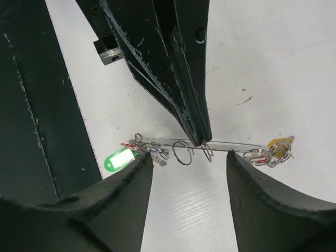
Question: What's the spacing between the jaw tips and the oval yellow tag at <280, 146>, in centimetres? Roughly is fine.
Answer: 23 centimeters

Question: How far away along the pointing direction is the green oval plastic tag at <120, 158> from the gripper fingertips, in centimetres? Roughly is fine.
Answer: 9 centimeters

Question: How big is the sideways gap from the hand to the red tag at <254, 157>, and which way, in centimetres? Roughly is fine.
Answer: right: 9 centimeters

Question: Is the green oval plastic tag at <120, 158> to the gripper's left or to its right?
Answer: left

